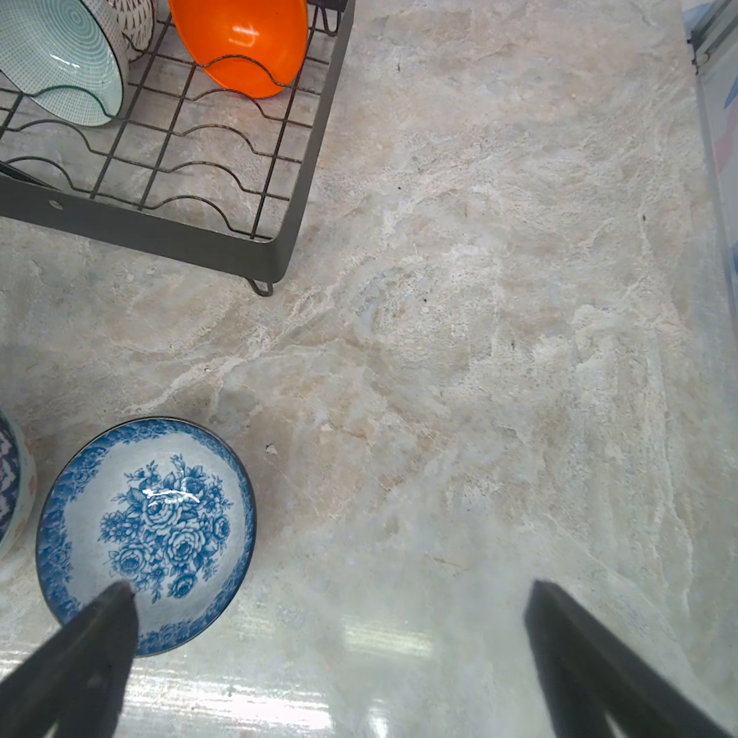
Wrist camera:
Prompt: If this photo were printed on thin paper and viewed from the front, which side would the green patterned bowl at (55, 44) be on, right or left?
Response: left

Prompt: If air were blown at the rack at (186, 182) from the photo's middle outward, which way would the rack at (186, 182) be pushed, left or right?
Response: left

